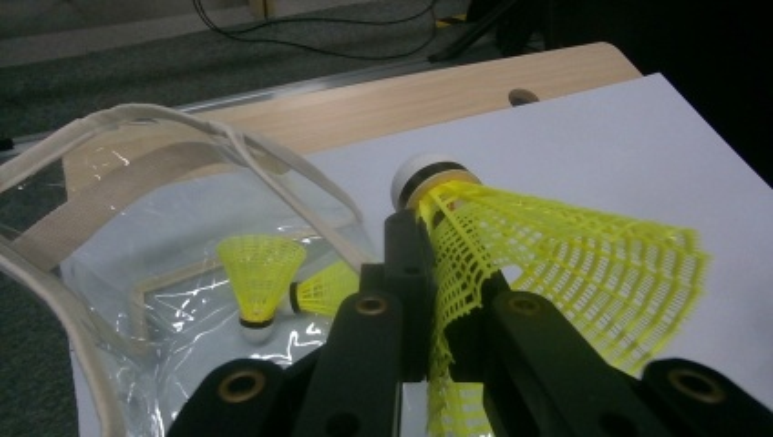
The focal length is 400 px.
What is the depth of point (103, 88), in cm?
122.1
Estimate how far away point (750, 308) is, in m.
0.434
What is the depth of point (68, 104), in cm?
117.5
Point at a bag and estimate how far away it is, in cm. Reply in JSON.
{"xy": [148, 184], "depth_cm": 26.9}
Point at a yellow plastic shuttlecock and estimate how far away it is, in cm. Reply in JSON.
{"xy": [261, 259], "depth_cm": 30.5}
